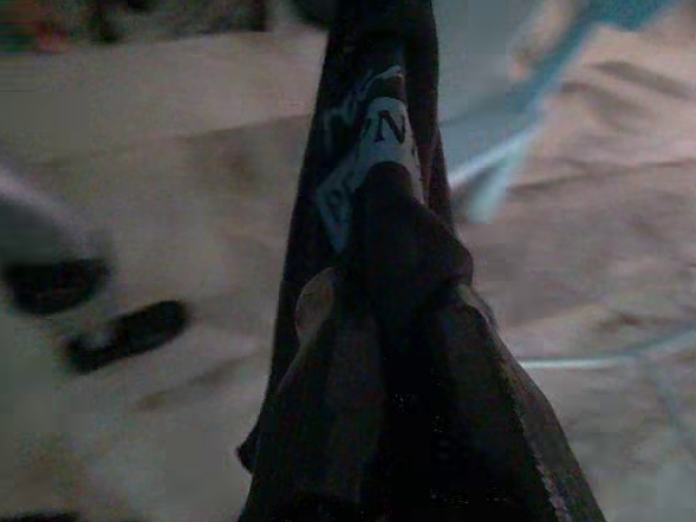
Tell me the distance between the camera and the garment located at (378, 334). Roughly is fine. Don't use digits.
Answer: Seven centimetres.
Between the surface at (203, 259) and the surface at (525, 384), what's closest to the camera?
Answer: The surface at (525, 384).
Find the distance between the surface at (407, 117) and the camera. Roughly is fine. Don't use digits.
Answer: Thirteen centimetres.
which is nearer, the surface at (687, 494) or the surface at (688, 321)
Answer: The surface at (687, 494).
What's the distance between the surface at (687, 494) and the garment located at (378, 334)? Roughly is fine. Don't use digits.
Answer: One hundred six centimetres.
